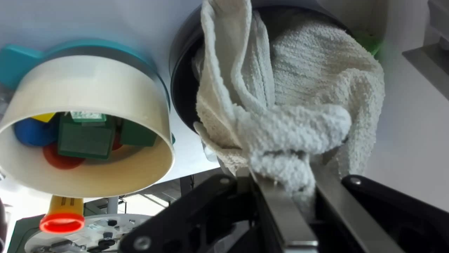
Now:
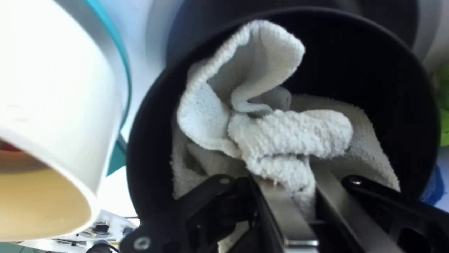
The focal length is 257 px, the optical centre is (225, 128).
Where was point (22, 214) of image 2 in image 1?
[129, 177]
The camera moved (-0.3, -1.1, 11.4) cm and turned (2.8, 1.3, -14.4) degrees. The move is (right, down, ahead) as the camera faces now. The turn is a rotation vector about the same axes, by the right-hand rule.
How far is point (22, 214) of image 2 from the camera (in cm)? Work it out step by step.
In image 1: (129, 177)
Lens distortion: small
Without the rotation = (129, 177) rotated by (-2.8, -1.3, 14.4) degrees = (111, 164)
Shift in x = 111 − 22 = 89 px
Pixels from centre = 111 − 225 = -114 px
Depth = (focal length × move right − pixels from centre × move ahead) ÷ shift = (257 × (-0.3) − (-114) × 11.4) ÷ 89 = (-77.1 − (-1299.6)) ÷ 89 = 1222.5 ÷ 89 = 13.7 cm
